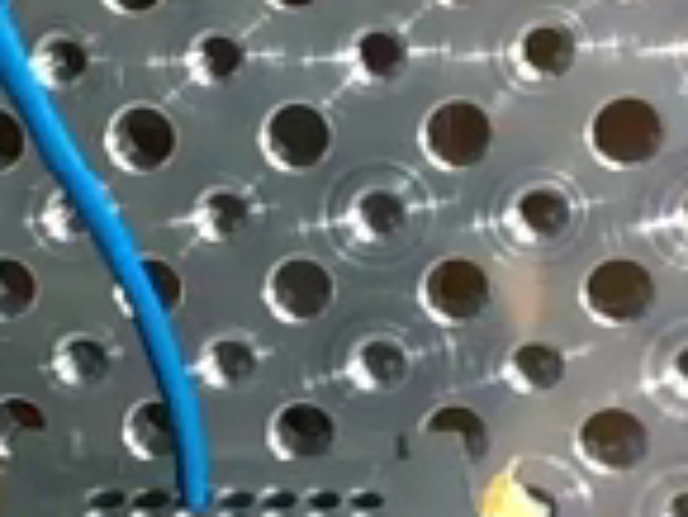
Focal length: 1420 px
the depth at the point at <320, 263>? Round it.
It's 0.19 m away.
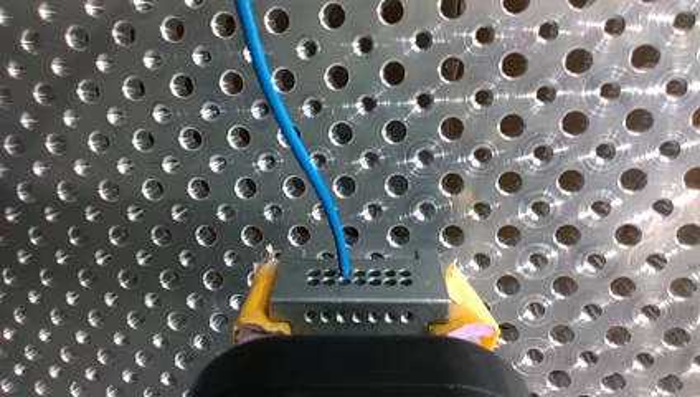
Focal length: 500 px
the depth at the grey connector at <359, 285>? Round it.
It's 0.12 m away.
